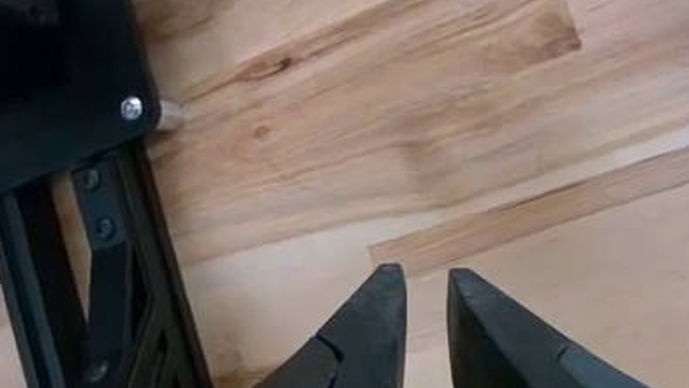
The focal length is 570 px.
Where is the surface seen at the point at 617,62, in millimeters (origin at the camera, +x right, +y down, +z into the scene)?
(95, -46, 193)

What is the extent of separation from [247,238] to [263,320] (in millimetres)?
34

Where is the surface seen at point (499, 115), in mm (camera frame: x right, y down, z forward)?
(57, -29, 206)

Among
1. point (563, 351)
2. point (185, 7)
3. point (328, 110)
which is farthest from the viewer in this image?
point (185, 7)

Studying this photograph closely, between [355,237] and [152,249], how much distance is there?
0.274 ft

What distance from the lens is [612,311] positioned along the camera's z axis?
19.3 centimetres

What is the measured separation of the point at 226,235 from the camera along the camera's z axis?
0.24 m

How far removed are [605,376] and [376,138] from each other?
16.4 centimetres

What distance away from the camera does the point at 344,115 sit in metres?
0.23

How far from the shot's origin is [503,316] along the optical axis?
82mm

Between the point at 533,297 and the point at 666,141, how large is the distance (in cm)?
7.1

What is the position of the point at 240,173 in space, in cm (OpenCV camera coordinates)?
(-4.3, -0.8, 24.0)

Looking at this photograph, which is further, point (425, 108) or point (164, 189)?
point (164, 189)

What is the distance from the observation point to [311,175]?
230 millimetres

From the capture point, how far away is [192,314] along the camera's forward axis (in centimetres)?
24.7

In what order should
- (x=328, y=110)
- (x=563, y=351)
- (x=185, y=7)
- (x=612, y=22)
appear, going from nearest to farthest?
(x=563, y=351) < (x=612, y=22) < (x=328, y=110) < (x=185, y=7)

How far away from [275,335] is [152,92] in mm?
108

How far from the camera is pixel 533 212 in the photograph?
0.663ft

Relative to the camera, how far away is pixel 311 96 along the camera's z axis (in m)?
0.23

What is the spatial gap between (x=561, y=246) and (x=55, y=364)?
0.21m

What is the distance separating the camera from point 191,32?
248 mm

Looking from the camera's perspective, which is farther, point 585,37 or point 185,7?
point 185,7
